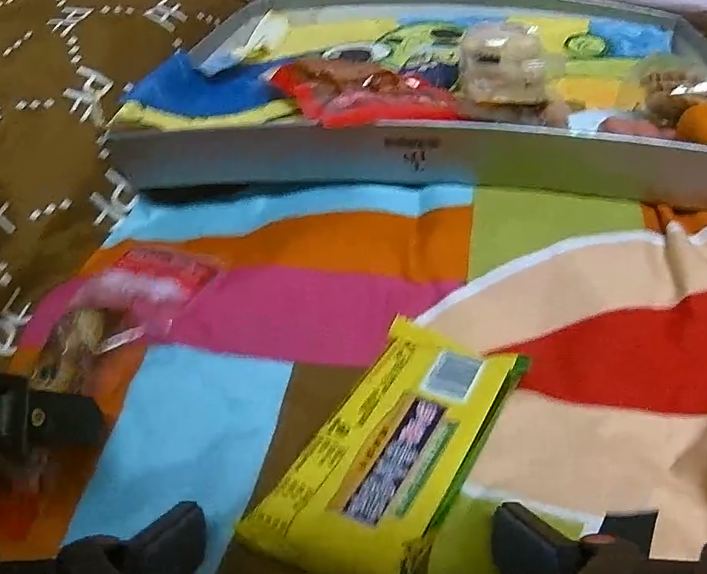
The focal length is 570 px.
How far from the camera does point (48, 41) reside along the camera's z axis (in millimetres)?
312

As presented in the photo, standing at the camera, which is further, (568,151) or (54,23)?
(54,23)

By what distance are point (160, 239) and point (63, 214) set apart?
0.06 metres

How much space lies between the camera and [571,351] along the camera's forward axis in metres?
0.21

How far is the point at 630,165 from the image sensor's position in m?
0.23

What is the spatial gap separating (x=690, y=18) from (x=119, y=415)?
1.662ft

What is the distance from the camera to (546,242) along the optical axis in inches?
9.23

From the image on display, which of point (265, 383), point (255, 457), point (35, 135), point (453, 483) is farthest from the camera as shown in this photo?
point (35, 135)

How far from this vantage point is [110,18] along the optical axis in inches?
13.16

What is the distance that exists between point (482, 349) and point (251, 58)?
31.1 centimetres

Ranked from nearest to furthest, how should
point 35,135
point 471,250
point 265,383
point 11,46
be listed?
point 265,383 < point 471,250 < point 35,135 < point 11,46

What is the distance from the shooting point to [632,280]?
218 mm

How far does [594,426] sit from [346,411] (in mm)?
90

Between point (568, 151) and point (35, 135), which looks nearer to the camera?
point (568, 151)

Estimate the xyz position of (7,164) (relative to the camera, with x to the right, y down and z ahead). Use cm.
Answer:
(-19.5, -7.7, 27.8)

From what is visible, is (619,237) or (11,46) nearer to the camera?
(619,237)

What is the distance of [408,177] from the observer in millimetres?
266

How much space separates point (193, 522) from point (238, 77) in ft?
1.14

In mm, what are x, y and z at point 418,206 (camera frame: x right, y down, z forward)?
(30, -38, 264)

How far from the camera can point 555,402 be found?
0.656 feet

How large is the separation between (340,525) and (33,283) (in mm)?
202

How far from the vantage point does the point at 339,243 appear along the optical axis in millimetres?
250

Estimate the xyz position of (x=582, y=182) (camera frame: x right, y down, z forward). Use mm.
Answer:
(104, -50, 244)
